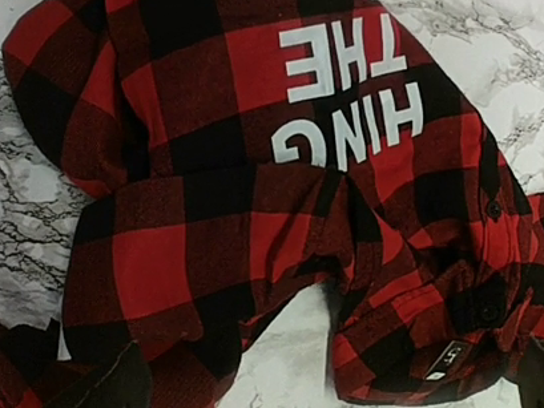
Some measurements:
Horizontally, is the gripper on the left of the red-and-black checked soft garment @ (270, 144)?
A) Yes
B) No
Answer:
B) No
Does a forward move of 9 in take the gripper's fingertips past the red-and-black checked soft garment @ (270, 144)?
A) No
B) Yes
Answer:
B) Yes
